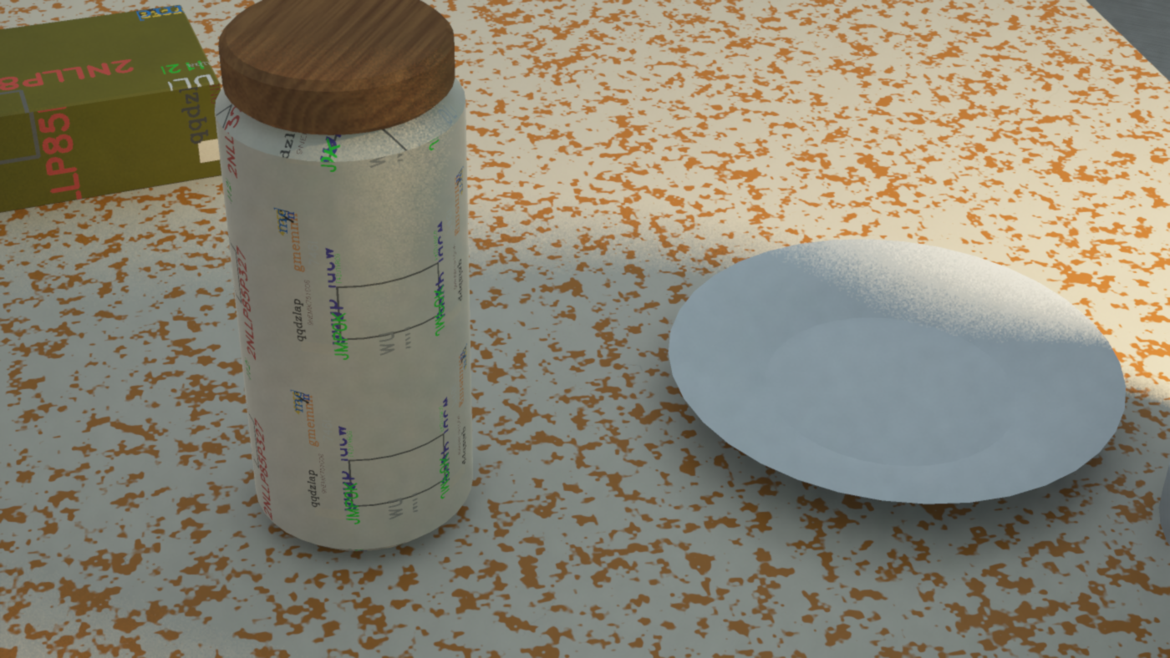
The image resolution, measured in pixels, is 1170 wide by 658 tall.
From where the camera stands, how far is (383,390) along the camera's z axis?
19.30 inches

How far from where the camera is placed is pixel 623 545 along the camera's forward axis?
1.748 feet

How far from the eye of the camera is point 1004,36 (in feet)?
2.71

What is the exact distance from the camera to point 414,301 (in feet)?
1.57

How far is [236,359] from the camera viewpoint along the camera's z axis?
0.61m

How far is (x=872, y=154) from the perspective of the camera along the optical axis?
28.76 inches

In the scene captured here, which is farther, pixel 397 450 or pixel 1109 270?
pixel 1109 270

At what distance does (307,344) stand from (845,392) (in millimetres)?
193

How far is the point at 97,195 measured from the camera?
0.69 meters

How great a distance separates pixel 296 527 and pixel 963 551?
0.20 meters

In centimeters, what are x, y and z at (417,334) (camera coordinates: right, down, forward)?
(-4.5, 0.1, 48.6)

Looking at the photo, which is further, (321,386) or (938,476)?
(938,476)

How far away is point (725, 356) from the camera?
59.4cm

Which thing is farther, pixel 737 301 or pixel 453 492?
pixel 737 301

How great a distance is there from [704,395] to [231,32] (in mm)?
193

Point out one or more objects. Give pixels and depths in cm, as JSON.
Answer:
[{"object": "jar", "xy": [349, 264], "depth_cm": 46.5}]

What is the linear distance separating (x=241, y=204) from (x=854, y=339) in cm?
23.6

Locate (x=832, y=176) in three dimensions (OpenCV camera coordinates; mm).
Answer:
(98, -60, 715)
